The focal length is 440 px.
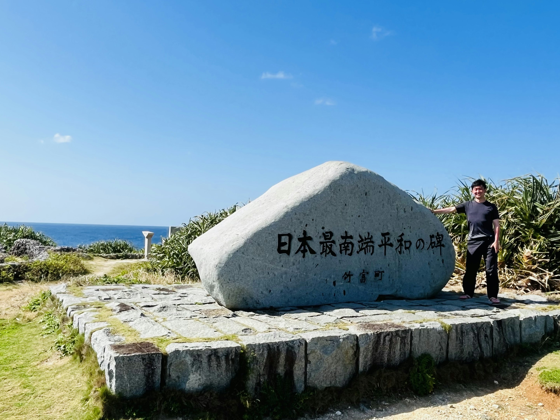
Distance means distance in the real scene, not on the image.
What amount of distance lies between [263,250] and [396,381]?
1.91 meters

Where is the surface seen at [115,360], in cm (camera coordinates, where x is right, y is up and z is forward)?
(-113, -103, 298)

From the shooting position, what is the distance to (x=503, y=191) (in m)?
8.27

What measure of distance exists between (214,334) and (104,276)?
19.3 feet

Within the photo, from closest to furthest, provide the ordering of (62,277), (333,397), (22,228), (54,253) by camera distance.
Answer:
(333,397), (62,277), (54,253), (22,228)

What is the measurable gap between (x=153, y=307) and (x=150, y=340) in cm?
159

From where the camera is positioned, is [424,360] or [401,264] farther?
[401,264]

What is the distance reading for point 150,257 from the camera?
11.9 m

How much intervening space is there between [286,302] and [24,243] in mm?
12580

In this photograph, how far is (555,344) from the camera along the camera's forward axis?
16.1 ft

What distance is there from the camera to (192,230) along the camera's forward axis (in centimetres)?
966

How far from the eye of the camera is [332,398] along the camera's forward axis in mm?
3528

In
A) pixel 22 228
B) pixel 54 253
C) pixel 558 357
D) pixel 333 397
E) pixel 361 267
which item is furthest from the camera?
pixel 22 228

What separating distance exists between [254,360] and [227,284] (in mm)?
1535

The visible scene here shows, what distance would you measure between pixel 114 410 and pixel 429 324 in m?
2.86

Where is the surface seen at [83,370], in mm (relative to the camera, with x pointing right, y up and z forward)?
(-1711, -1400, 3769)

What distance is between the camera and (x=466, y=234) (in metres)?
8.21

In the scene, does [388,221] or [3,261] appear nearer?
[388,221]

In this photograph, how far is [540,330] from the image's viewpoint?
4.93 meters

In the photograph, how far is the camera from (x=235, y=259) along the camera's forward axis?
15.6 feet

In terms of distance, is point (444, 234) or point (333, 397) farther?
point (444, 234)

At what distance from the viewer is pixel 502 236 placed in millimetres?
7543

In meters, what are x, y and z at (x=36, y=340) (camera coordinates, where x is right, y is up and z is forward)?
(-2.81, -1.50, 4.97)
